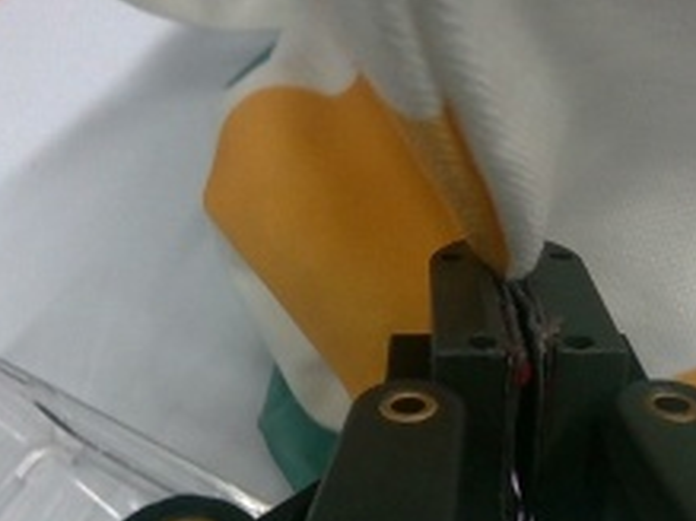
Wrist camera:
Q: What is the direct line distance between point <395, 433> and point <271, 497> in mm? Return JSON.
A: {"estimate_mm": 145}
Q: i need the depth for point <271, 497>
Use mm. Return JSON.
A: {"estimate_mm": 203}
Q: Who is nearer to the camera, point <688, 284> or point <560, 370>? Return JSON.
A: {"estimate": "point <560, 370>"}
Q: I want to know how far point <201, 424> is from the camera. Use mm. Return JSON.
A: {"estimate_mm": 220}
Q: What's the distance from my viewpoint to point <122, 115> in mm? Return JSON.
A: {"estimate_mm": 308}
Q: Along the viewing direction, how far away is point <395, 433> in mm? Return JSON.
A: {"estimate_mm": 70}
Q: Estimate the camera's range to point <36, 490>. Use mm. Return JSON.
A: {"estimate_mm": 216}
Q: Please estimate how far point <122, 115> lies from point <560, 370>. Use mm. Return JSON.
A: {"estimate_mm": 270}
